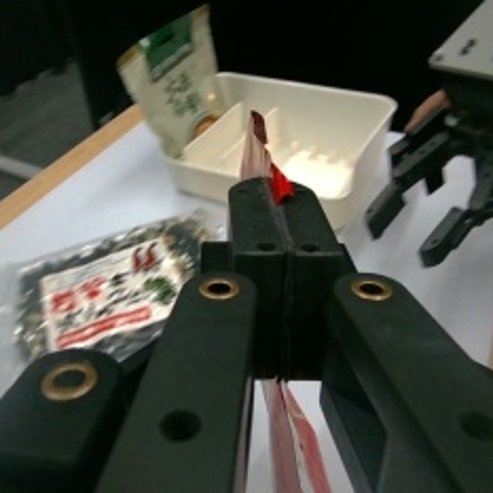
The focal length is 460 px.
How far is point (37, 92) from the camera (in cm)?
246.8
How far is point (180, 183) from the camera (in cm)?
53.0
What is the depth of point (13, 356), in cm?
37.3
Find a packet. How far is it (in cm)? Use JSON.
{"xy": [170, 64], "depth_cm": 49.2}
